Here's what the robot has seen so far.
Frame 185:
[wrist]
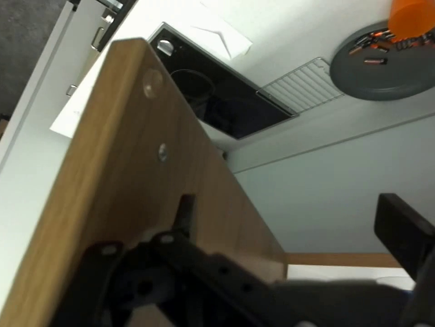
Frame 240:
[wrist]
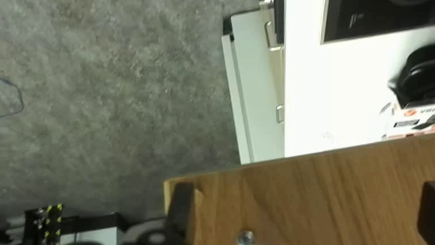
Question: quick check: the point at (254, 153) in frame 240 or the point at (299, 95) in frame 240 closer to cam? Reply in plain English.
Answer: Between the point at (254, 153) in frame 240 and the point at (299, 95) in frame 240, the one more in the foreground is the point at (299, 95) in frame 240.

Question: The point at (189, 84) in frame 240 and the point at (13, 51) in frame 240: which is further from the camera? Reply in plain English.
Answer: Comparing how far the point at (189, 84) in frame 240 and the point at (13, 51) in frame 240 are from the camera, the farther is the point at (189, 84) in frame 240.

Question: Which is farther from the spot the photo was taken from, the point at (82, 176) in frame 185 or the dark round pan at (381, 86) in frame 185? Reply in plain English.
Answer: Of the point at (82, 176) in frame 185 and the dark round pan at (381, 86) in frame 185, the more distant from the viewpoint is the dark round pan at (381, 86) in frame 185.

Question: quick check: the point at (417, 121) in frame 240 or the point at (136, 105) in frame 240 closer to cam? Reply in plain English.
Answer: When the point at (417, 121) in frame 240 and the point at (136, 105) in frame 240 are compared by distance to the camera, the closer is the point at (417, 121) in frame 240.

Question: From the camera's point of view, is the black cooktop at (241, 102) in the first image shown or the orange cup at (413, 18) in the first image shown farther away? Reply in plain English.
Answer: Of the pair the orange cup at (413, 18) in the first image shown and the black cooktop at (241, 102) in the first image shown, the one farther out is the black cooktop.

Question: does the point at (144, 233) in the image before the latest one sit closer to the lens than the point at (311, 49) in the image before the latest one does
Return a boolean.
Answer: True

